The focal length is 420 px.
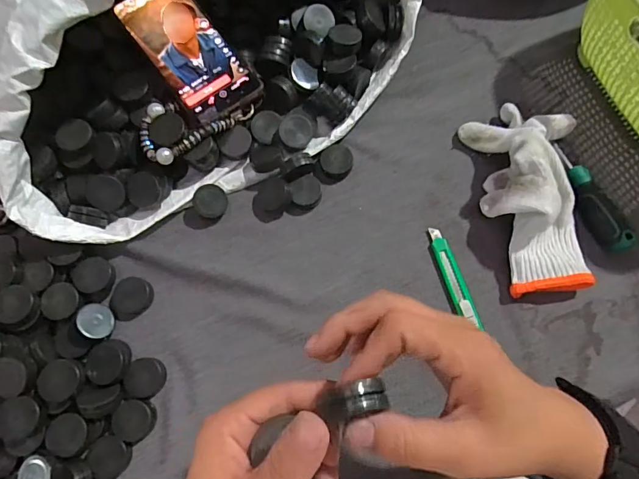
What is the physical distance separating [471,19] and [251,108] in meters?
0.27

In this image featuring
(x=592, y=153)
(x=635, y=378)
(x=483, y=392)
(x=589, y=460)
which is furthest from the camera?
(x=592, y=153)

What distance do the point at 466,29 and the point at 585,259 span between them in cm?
27.2

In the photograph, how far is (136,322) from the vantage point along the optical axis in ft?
1.27

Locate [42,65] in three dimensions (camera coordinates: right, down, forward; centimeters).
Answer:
(-20.4, -12.8, 31.0)

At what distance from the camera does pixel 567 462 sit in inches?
8.08

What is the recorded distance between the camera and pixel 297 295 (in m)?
0.39

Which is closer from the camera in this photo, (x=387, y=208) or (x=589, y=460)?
(x=589, y=460)

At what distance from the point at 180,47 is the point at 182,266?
8.47 inches

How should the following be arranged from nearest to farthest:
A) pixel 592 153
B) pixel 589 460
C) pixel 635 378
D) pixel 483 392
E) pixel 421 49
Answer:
pixel 483 392
pixel 589 460
pixel 635 378
pixel 592 153
pixel 421 49

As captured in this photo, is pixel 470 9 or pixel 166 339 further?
pixel 470 9

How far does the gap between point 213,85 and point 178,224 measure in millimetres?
139

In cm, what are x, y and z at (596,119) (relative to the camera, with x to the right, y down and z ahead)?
(27.8, -12.1, 42.4)

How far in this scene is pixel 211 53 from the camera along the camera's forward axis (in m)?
0.41

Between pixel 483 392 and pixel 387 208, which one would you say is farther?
pixel 387 208

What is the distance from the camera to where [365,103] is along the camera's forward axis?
42.6cm

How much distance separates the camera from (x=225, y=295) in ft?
1.27

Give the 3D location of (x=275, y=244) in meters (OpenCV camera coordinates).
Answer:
(-0.042, 0.004, 0.405)

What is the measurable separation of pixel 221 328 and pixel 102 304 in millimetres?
111

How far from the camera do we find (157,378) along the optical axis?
0.36 metres

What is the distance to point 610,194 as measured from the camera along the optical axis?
15.88 inches

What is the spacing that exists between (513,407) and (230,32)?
1.386ft

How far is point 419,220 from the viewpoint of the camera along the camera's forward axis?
1.347 feet
